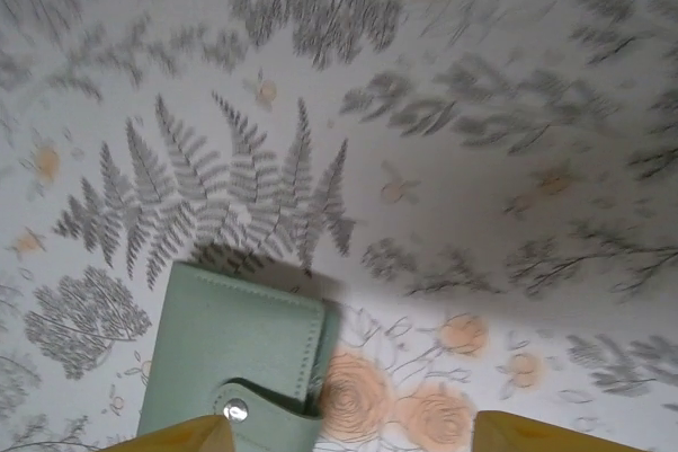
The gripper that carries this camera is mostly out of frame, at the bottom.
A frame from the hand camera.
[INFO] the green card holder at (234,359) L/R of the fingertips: Left
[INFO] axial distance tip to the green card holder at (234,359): 81 mm
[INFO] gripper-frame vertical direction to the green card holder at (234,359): Down
